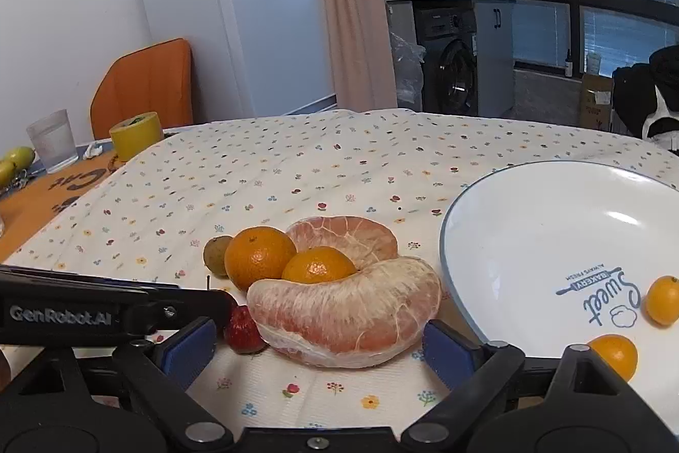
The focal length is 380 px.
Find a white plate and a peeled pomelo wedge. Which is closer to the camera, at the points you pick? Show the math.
White plate: at (554, 252), depth ≈ 19.8 cm
Peeled pomelo wedge: at (353, 322), depth ≈ 16.1 cm
Comparison: 16.1 < 19.8
Closer to the camera: peeled pomelo wedge
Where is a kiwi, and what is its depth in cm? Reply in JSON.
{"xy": [214, 250], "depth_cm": 23.5}
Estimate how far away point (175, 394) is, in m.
0.07
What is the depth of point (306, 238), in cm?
23.7
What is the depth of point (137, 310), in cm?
11.6
